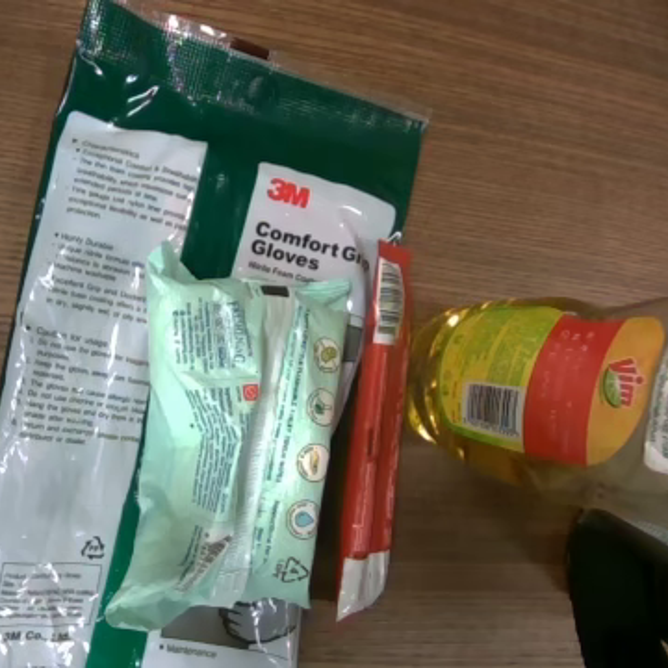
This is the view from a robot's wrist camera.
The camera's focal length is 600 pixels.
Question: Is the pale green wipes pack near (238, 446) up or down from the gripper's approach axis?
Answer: down

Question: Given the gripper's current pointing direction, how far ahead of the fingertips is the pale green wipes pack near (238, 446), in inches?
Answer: approx. 3.4 in

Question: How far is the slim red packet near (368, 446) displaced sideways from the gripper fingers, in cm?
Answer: right: 4.3 cm

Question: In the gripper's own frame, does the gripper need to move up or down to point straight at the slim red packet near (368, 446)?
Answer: down

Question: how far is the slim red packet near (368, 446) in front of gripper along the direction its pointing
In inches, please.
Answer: approx. 4.6 in

